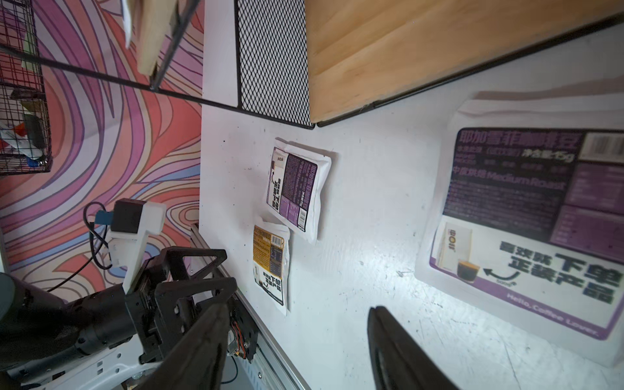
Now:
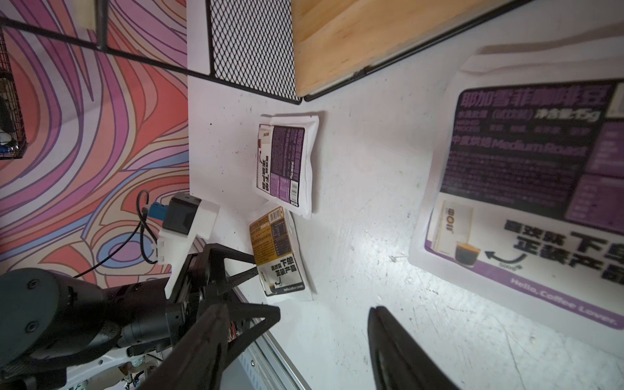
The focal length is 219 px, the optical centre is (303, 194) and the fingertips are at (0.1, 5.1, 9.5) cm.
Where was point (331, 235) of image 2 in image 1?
[341, 250]
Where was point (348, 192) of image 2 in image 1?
[358, 211]
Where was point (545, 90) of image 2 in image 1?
[529, 134]
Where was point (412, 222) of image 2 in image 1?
[417, 241]
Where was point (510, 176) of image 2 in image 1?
[503, 203]
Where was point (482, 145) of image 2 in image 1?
[478, 176]
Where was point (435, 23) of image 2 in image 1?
[435, 71]
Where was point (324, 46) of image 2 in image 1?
[338, 81]
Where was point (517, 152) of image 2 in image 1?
[508, 184]
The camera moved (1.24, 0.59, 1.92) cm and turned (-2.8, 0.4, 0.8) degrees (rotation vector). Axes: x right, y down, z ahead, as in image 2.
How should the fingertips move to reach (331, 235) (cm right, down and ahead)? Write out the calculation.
Same point in image 1: (341, 250)
Lens distortion: small
Without the rotation = (341, 250) rotated by (2.8, -0.4, -0.8) degrees = (340, 238)
Shift in x = 340 − 331 = 9 px, too small to triangulate
Depth by eye ≈ 22.3 cm
Right of the camera ≈ 2.9 cm
Down from the camera ≈ 3.9 cm
Offset = (right, down, depth) − fingertips = (2.9, 3.9, 22.3) − (0.1, 5.1, 9.5) = (2.8, -1.2, 12.8) cm
Between the fingers? no
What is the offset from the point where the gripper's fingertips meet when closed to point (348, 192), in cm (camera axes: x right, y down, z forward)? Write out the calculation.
Same point in image 1: (358, 211)
Lens distortion: small
Without the rotation = (358, 211) rotated by (2.8, -0.4, -0.8) degrees = (356, 199)
Shift in x = 356 − 348 = 8 px, too small to triangulate
Depth by eye ≈ 20.3 cm
Right of the camera = (x − centre x) × depth / focal length = (348 − 303) × 20.3 / 219 = 4.2 cm
Down from the camera = (y − centre y) × depth / focal length = (192 − 194) × 20.3 / 219 = -0.2 cm
Offset = (right, down, depth) − fingertips = (4.2, -0.2, 20.3) − (0.1, 5.1, 9.5) = (4.1, -5.3, 10.8) cm
Between the fingers? no
